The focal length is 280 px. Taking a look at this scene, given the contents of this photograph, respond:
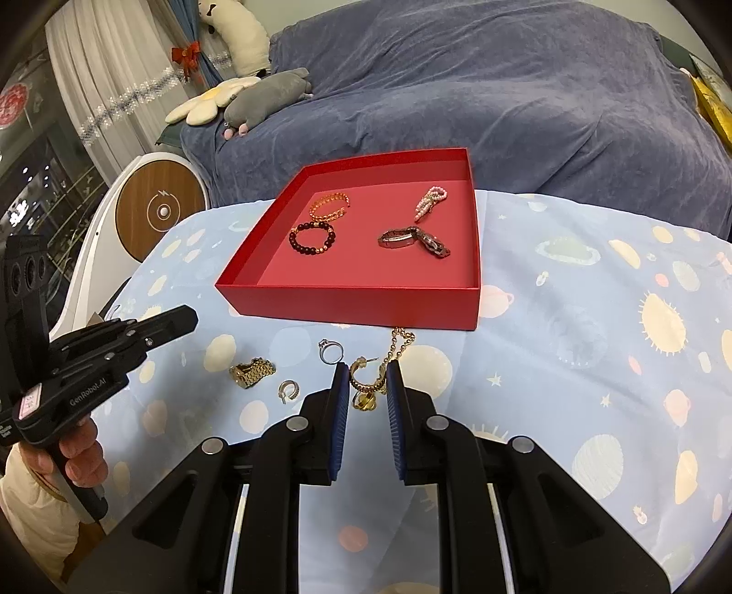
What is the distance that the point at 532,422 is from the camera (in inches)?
6.05

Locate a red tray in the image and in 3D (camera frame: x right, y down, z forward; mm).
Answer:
(348, 302), at (-14, 4, 218)

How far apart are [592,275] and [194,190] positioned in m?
1.349

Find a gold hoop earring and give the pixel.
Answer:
[366,377]

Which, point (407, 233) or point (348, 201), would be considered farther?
point (348, 201)

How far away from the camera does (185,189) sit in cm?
97.1

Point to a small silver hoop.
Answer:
[288, 391]

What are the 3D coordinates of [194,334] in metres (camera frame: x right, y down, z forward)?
(-0.208, 0.046, 0.293)

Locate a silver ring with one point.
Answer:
(331, 351)

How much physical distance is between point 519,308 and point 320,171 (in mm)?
332

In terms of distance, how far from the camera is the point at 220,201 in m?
1.127

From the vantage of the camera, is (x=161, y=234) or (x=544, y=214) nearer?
(x=544, y=214)

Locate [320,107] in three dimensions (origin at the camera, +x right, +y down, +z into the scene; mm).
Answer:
(-168, -689, 847)

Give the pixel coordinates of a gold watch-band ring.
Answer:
[252, 370]

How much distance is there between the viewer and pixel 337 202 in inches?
15.08

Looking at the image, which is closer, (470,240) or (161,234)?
(470,240)

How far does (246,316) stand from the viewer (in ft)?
0.942

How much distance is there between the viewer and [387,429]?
0.181 metres

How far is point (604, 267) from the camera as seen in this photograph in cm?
20.2

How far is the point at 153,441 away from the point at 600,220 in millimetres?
567

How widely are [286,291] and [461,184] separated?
10.48 inches

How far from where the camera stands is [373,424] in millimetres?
187
